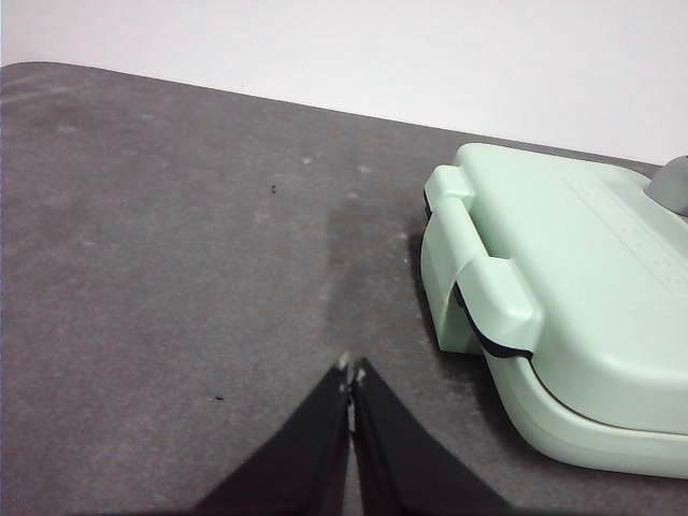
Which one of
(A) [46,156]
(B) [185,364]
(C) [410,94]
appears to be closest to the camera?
(B) [185,364]

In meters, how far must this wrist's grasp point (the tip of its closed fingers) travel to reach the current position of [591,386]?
0.123

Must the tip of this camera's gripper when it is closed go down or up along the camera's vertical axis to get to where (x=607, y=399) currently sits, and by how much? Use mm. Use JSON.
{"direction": "down", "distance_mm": 27}

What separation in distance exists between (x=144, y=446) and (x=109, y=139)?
1.164 feet

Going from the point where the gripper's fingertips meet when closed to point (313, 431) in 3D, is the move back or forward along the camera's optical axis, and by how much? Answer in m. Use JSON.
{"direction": "back", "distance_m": 0.038}

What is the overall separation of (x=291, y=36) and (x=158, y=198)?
0.350 meters

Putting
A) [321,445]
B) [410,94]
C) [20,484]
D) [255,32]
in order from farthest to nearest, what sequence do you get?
[410,94] → [255,32] → [20,484] → [321,445]

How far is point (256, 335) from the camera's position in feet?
0.946

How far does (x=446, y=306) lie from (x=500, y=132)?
1.700ft

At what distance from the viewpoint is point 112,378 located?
24.5 cm

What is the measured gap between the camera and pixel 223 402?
24.5cm

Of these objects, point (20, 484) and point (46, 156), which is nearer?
point (20, 484)

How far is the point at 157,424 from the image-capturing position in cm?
22.8

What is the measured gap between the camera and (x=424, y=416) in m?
0.261

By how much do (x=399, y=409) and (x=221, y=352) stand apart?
0.655 feet

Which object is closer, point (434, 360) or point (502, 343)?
point (502, 343)

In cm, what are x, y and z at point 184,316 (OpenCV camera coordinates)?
(-10.0, 3.5, 29.1)

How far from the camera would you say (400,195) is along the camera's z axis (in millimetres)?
490

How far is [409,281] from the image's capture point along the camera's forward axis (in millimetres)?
366

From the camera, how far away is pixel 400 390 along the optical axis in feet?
0.899

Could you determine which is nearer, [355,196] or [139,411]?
[139,411]

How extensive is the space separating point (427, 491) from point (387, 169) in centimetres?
49.2

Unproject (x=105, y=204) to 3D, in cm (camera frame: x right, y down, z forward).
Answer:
(-18.9, -4.1, 37.7)

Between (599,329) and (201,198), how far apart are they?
32.1 cm

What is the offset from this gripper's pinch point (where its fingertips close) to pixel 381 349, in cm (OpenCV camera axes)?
(1.7, 2.6, 17.5)

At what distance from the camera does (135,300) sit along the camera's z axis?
29.5 cm

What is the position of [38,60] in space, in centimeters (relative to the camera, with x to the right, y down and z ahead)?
(-41.0, -25.8, 63.8)
